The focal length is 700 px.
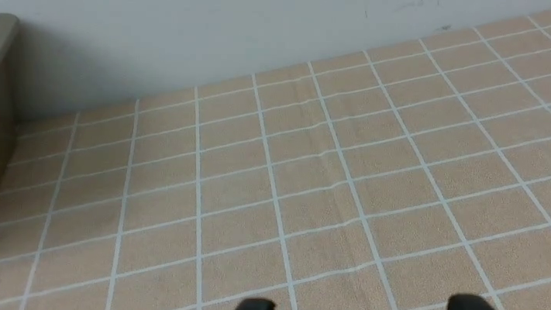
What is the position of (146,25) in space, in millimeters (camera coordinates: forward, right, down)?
(578, -103, -104)

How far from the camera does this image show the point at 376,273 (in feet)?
1.20

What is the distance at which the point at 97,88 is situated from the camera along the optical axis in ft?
1.97

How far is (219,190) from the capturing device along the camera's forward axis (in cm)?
46.0

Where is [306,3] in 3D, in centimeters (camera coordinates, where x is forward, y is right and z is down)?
(58.3, 2.6, -12.5)

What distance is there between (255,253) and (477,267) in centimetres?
12.3

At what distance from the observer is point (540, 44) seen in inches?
21.92

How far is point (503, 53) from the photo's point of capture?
55.4 cm

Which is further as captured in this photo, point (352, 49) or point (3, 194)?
point (352, 49)

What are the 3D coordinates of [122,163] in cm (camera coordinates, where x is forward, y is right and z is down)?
(51.3, -10.9, 0.6)

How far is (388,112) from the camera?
50.7cm

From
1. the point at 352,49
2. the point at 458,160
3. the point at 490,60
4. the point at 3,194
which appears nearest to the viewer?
the point at 458,160

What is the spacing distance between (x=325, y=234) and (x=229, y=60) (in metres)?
0.24

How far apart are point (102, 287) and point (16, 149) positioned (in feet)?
0.68

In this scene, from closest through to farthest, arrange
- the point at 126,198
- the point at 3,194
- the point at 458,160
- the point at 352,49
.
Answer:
1. the point at 458,160
2. the point at 126,198
3. the point at 3,194
4. the point at 352,49

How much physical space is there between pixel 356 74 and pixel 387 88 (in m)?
0.04

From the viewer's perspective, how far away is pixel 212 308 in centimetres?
36.7

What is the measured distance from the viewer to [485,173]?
0.42 m

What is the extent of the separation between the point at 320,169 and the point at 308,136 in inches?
1.78

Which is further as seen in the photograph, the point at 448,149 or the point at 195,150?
the point at 195,150

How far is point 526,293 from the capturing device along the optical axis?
334mm

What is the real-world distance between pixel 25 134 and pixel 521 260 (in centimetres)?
40.3

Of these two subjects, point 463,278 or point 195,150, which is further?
point 195,150
